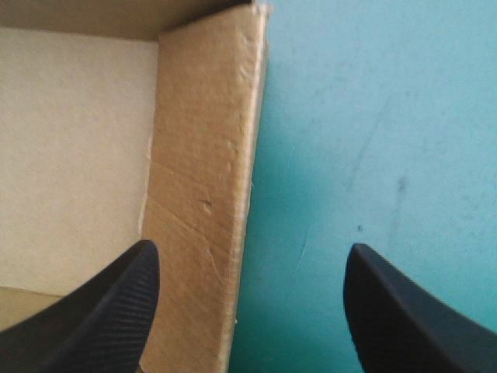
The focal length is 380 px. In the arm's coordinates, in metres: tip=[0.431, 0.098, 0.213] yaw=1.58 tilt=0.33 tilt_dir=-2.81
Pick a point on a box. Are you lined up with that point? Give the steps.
Box: at (128, 128)
Where the gripper would land: (269, 208)
Error right in the picture: about -0.093 m
Error up in the picture: about 0.050 m
Picture right, in the arm's axes = (cos(yaw), sin(yaw)) = (cos(1.58), sin(1.58)) = (-0.009, 1.000)
Picture up, in the arm's axes = (-sin(yaw), cos(yaw)) = (-1.000, -0.009)
Move = error right * picture right + error up * picture up = -0.093 * (-0.009, 1.000) + 0.050 * (-1.000, -0.009) = (-0.049, -0.093) m
New position = tip + move = (0.431, 0.098) + (-0.049, -0.093) = (0.382, 0.005) m
Distance to move = sqrt((-0.049)^2 + (-0.093)^2) = 0.105 m
Lined up (within 0.02 m)? 0.105 >= 0.02, so no
